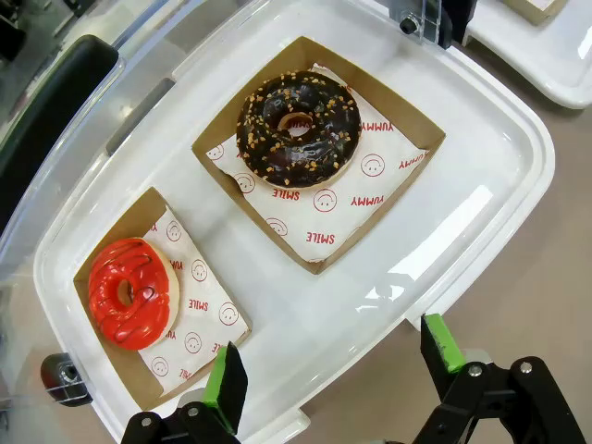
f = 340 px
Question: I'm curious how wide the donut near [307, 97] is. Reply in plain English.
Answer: It measures about 0.088 m.

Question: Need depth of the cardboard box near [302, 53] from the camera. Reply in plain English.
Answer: Around 0.240 m.

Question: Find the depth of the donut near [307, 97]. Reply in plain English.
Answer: I'd estimate 0.228 m.

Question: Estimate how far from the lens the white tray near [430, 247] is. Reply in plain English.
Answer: It's about 0.224 m away.

